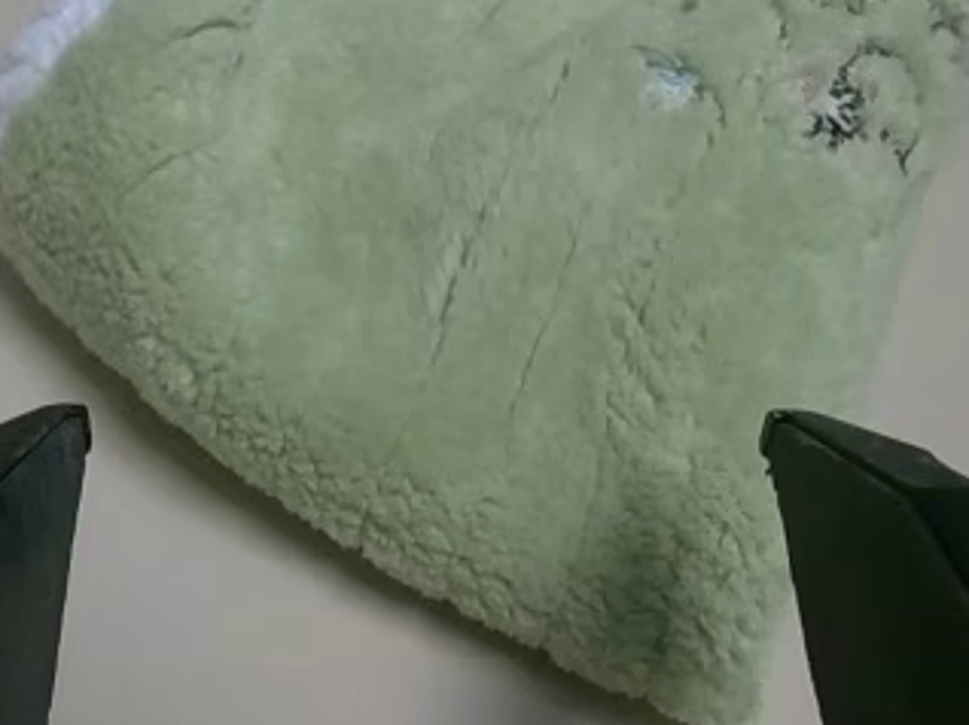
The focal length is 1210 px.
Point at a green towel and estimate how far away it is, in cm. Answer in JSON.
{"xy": [458, 181], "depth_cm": 17.6}
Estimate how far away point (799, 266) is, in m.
0.171
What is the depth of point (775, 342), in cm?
16.6
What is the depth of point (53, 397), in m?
0.179
